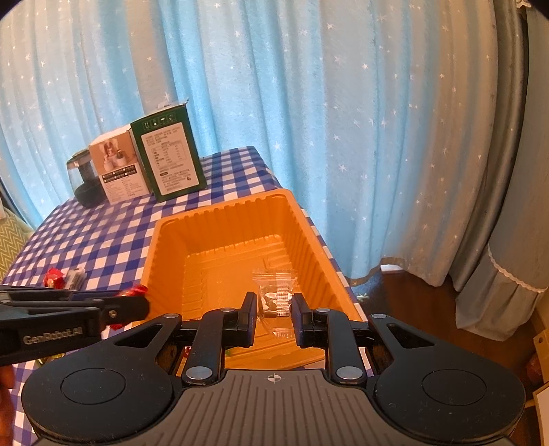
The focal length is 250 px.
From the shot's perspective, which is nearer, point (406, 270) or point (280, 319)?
point (280, 319)

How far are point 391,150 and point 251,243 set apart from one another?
68.6 cm

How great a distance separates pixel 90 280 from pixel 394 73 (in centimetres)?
97.6

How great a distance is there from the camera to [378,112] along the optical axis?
717mm

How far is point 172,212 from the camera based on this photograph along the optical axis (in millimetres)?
503

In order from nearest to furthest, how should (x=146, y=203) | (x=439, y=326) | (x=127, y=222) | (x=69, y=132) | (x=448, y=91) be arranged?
(x=127, y=222) → (x=146, y=203) → (x=448, y=91) → (x=69, y=132) → (x=439, y=326)

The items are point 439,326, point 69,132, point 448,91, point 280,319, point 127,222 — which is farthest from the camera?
point 439,326

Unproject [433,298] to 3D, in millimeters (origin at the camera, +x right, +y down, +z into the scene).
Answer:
(806, 307, 1095)

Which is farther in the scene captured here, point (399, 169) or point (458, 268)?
point (458, 268)

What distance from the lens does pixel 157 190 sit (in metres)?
0.543

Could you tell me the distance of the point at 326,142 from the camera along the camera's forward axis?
812 mm

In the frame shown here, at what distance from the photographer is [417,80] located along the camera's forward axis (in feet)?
2.122

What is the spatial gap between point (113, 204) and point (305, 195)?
0.662m

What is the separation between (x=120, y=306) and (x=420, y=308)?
1.275 m

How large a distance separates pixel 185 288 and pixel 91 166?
0.571 m

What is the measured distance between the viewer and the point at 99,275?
0.387m

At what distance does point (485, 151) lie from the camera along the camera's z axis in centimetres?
66.4

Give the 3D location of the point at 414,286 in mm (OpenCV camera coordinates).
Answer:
(728, 252, 1171)

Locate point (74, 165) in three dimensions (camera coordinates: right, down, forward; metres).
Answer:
(-0.582, -0.211, 0.562)

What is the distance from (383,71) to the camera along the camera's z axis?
63.1 cm

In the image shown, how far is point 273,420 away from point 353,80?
0.834 meters

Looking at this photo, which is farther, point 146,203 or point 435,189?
point 435,189

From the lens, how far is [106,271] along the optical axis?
396mm
